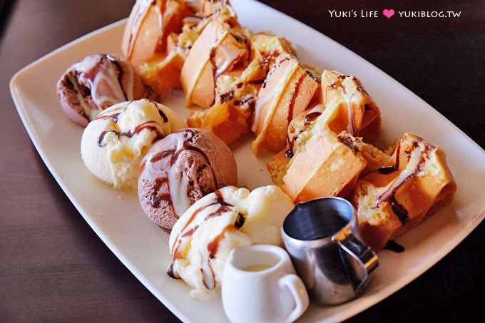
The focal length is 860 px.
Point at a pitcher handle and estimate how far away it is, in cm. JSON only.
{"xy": [357, 253], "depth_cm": 40.6}
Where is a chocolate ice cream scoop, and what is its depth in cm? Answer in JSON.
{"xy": [182, 173], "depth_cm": 48.6}
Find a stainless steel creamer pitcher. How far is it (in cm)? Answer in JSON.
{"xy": [329, 249], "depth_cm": 41.2}
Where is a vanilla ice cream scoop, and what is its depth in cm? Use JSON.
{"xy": [224, 232], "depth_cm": 43.6}
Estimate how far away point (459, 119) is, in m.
0.554
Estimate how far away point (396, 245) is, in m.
0.453
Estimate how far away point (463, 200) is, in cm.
46.7
